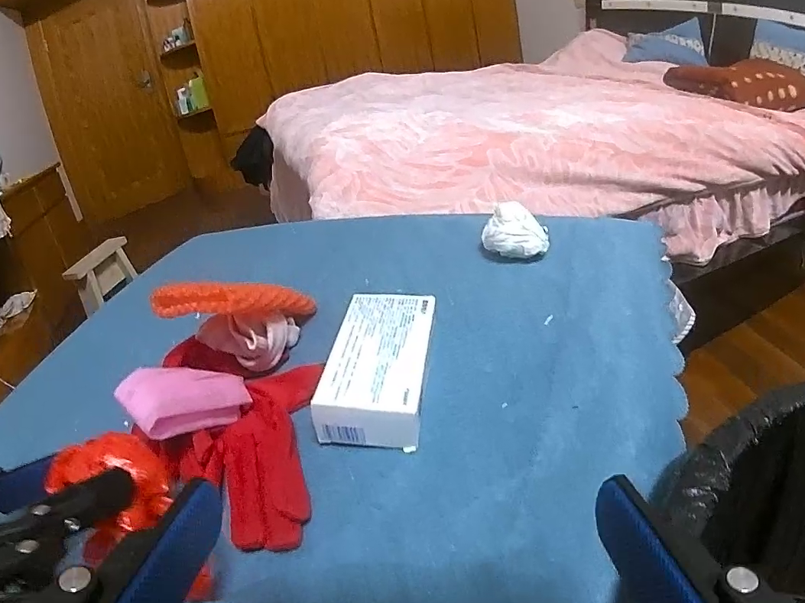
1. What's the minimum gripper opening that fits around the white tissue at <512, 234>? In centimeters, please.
I'd estimate 5.3 centimetres.
